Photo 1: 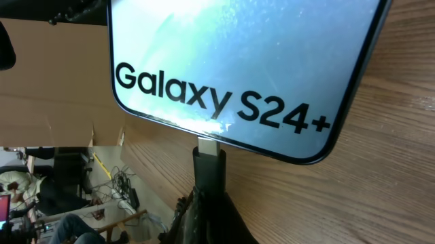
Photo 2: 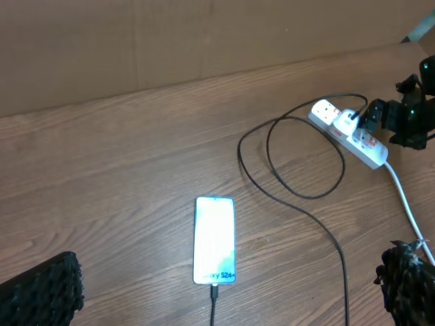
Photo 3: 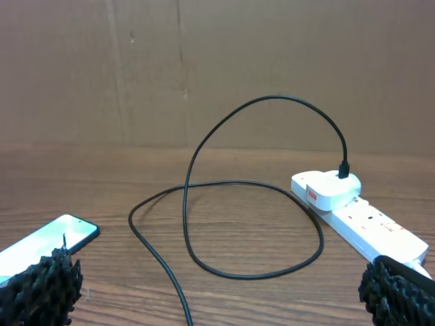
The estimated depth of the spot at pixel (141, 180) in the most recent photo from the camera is 53 cm.
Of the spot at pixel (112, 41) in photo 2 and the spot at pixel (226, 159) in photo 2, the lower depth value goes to the spot at pixel (112, 41) in photo 2.
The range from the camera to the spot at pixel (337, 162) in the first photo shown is 34 cm.
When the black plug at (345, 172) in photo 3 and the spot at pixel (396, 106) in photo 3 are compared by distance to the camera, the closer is the black plug at (345, 172) in photo 3.
